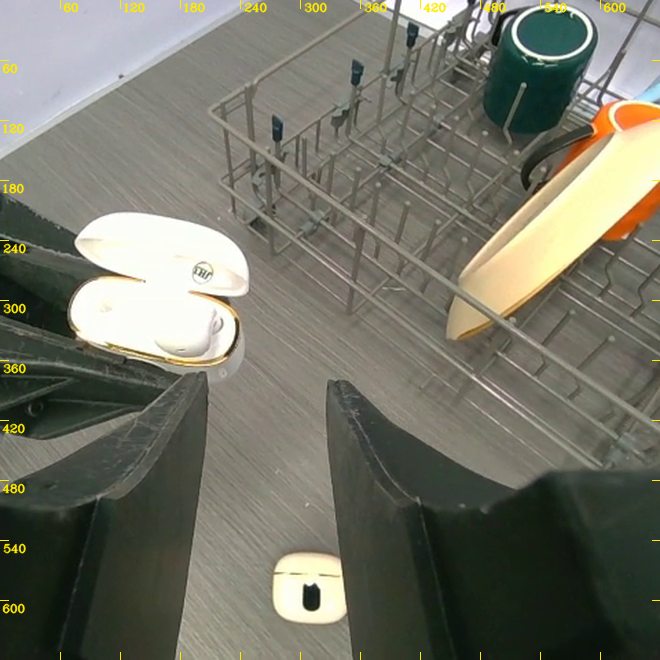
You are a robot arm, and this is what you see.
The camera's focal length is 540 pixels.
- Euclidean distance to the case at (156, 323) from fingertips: 37 mm
